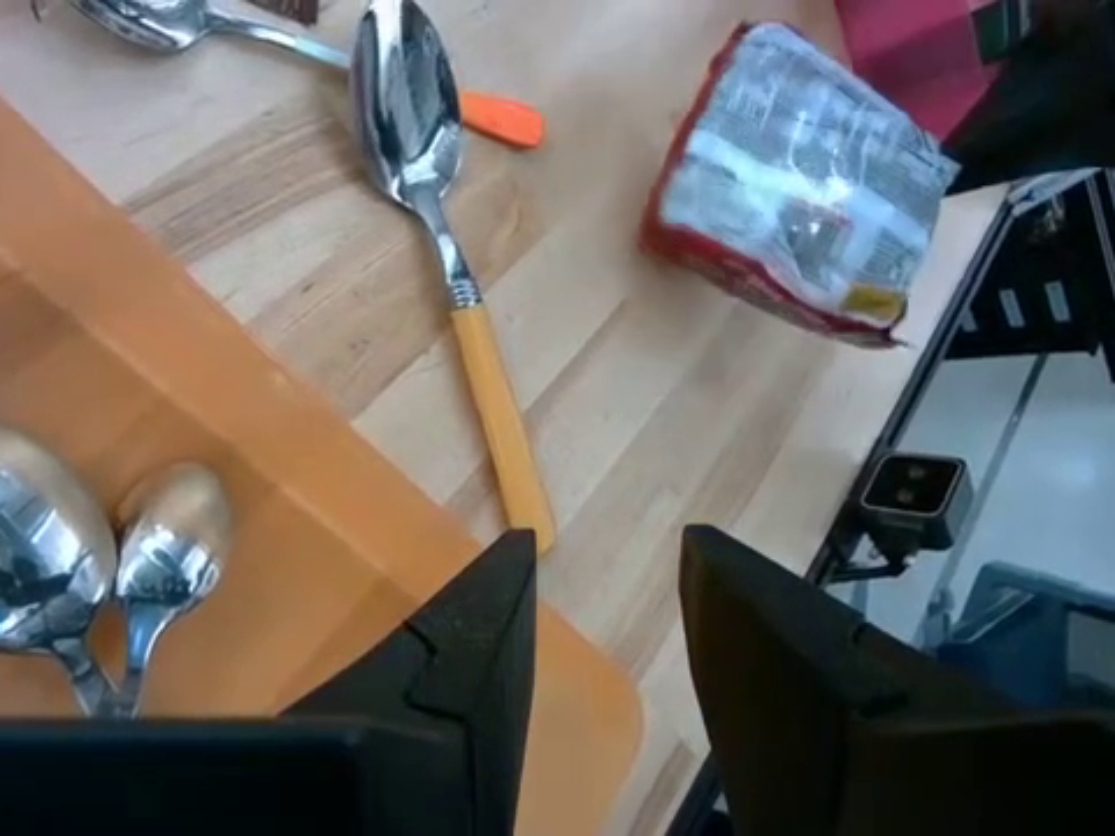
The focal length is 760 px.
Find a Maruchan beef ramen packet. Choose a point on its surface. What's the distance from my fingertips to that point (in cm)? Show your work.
Where the fingertips would meet: pixel (613, 556), depth ≈ 11.0 cm
Maruchan beef ramen packet: pixel (807, 175), depth ≈ 29.1 cm
Ahead = object depth − fingertip depth = 29.1 − 11.0 = 18.1 cm
Right of the fingertips ≈ 9.2 cm
Down from the fingertips ≈ -11.6 cm
Total distance = √(ahead² + right² + down²) = √(18.1² + 9.2² + (-11.6)²) = 23.4 cm
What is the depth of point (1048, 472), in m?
2.977
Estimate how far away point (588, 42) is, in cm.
30.5
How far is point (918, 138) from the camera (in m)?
0.298
